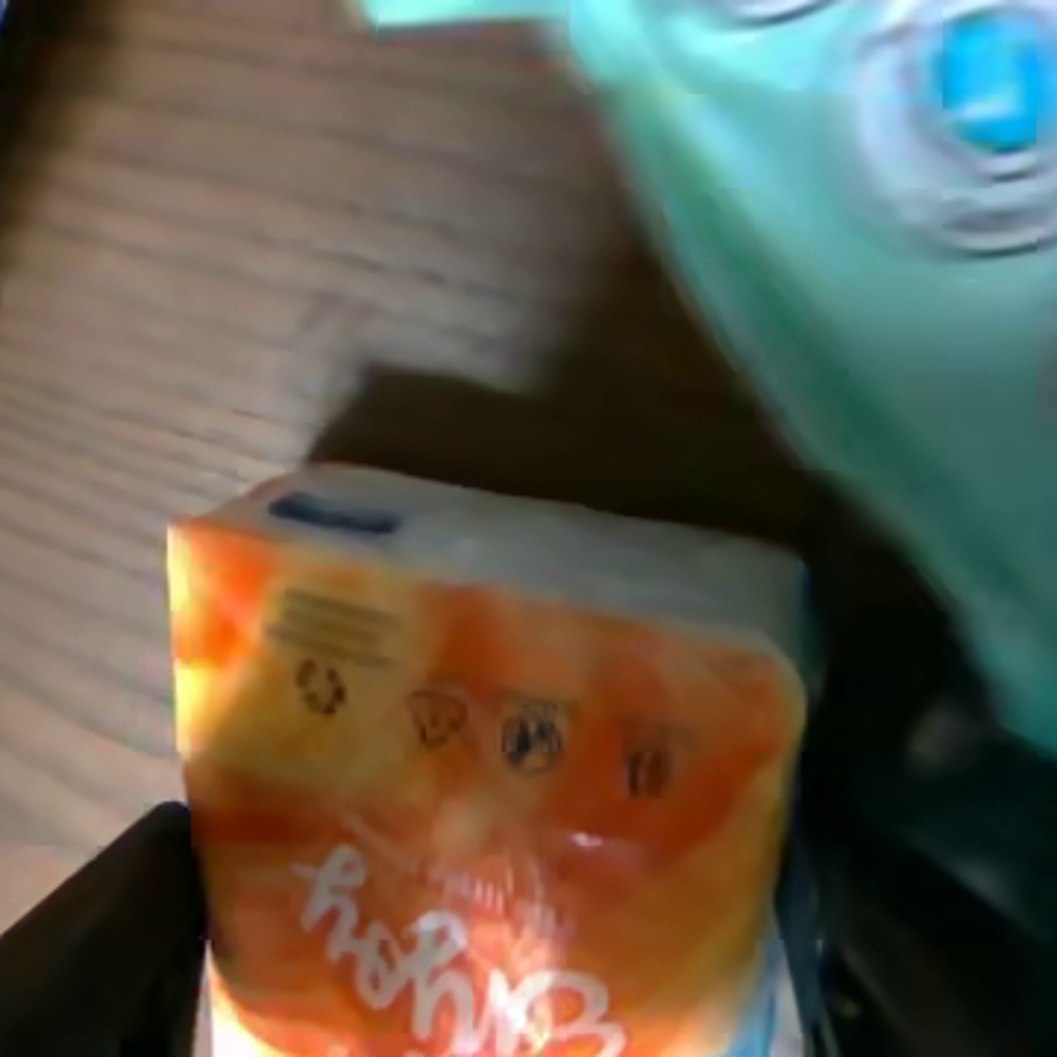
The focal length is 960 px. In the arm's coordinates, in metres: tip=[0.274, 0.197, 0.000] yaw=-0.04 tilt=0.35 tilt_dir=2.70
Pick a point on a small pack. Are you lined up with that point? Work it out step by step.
Small pack: at (488, 794)
Spot straight below the gripper: (462, 874)
Gap right in the picture ≈ 0.007 m
Gap up in the picture ≈ 0.020 m
Picture right, in the arm's axes = (cos(yaw), sin(yaw)) = (cos(-0.04), sin(-0.04)) = (0.999, -0.040)
Picture up, in the arm's axes = (-sin(yaw), cos(yaw)) = (0.040, 0.999)
Move = gap right × picture right + gap up × picture up = 0.007 × (0.999, -0.040) + 0.020 × (0.040, 0.999) = (0.008, 0.020) m
Goal = tip + move = (0.274, 0.197) + (0.008, 0.020) = (0.282, 0.217) m
Length of the move = √(0.008² + 0.020²) = 0.022 m
Lined up (within 0.02 m)? 0.022 ≥ 0.02, so no
